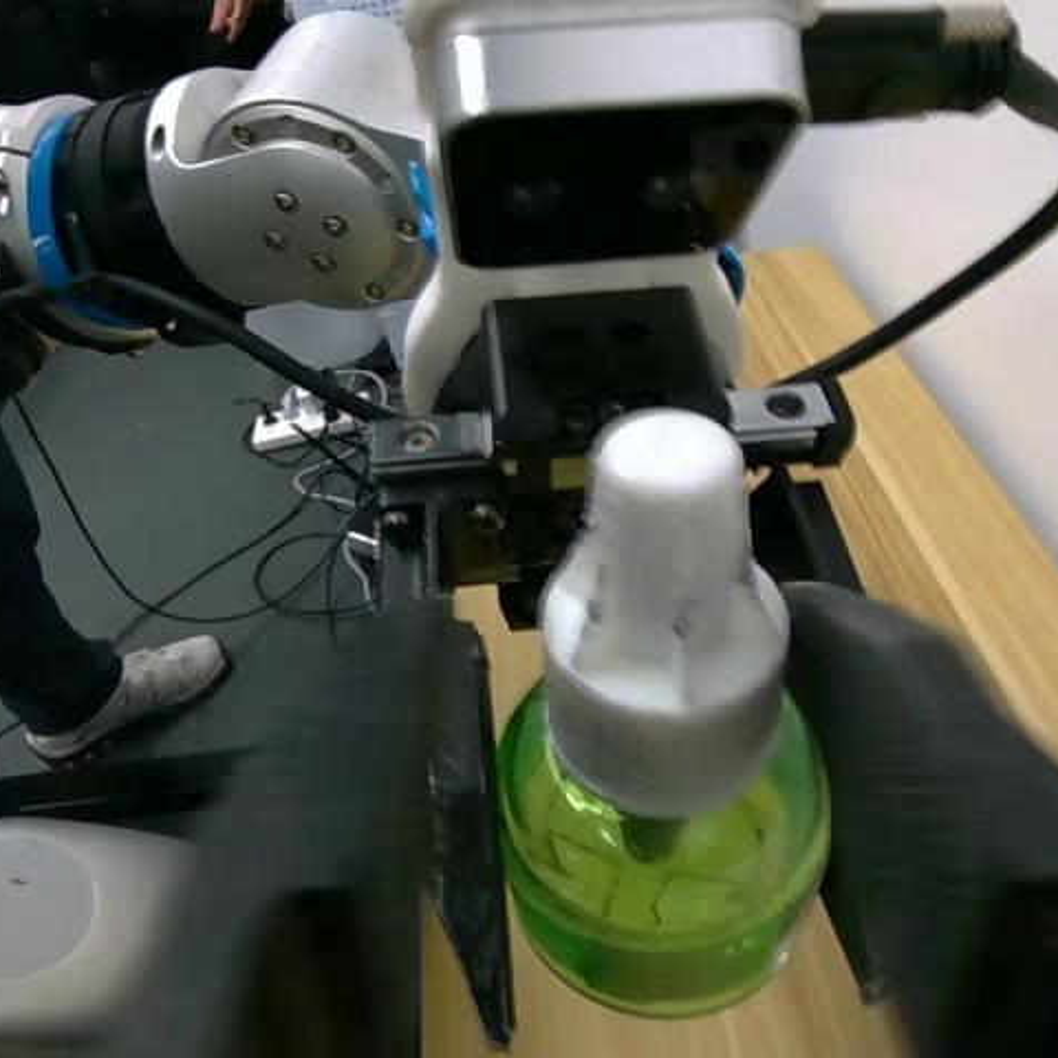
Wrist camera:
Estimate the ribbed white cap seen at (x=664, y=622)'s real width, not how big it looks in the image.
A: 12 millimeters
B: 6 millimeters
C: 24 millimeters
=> C
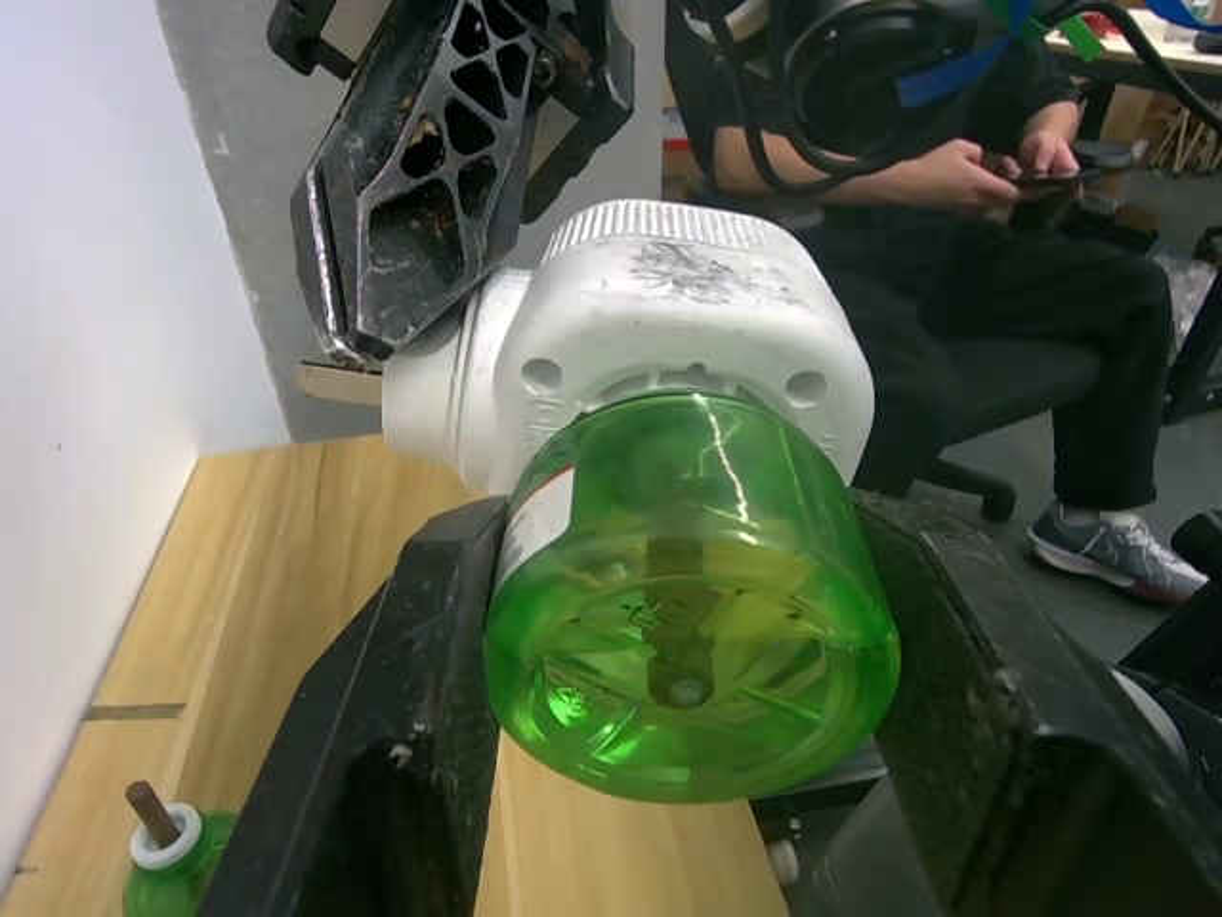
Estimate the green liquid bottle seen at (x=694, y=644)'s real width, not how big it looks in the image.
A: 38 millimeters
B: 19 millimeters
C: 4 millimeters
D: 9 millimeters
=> A
